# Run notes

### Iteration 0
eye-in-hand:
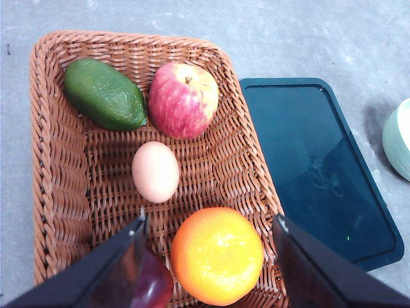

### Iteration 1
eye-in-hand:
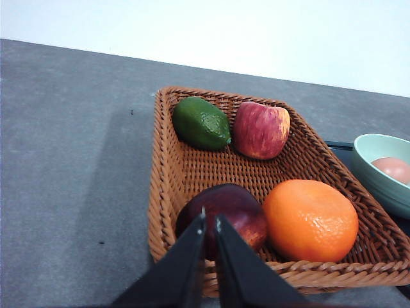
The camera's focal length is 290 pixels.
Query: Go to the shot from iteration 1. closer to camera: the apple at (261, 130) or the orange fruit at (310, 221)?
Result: Going with the orange fruit.
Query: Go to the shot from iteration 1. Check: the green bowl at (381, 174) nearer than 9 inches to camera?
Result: No.
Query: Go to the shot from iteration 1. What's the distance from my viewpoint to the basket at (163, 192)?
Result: I'd estimate 8.5 inches.
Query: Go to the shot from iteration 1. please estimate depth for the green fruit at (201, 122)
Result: Around 13.7 inches.
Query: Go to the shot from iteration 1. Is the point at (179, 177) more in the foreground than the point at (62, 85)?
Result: Yes.
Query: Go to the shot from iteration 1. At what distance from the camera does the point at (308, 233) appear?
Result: About 8.5 inches from the camera.
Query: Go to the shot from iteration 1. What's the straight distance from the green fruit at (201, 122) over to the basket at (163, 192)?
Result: ~5.9 inches
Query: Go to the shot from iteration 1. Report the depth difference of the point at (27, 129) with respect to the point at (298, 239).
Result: Close to 5.6 inches.
